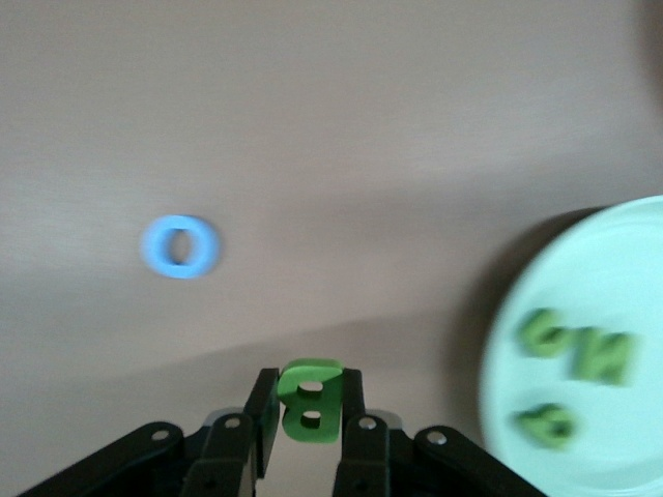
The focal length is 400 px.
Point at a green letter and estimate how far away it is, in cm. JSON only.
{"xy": [312, 418], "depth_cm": 15.3}
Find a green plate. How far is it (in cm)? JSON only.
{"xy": [572, 393], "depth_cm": 23.1}
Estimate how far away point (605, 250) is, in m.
0.221
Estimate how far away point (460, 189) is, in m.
0.220
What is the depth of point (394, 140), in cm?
21.5
